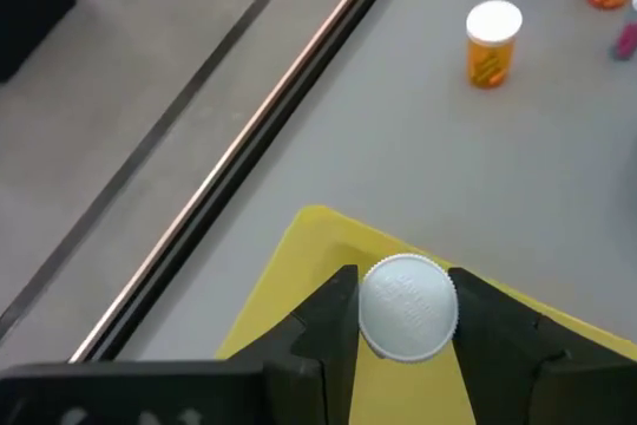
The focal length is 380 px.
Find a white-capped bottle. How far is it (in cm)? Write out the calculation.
Pixel: (407, 306)
Opposite edges: (408, 254), (408, 363)
Apparent span = 363 - 254 = 109 px
Real span ≈ 2.6 cm
Distance from the camera = focal length × real span / apparent span = 380 × 2.6 / 109 = 9.1 cm
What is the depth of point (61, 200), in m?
1.499
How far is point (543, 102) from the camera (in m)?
0.351
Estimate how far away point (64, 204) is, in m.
1.490
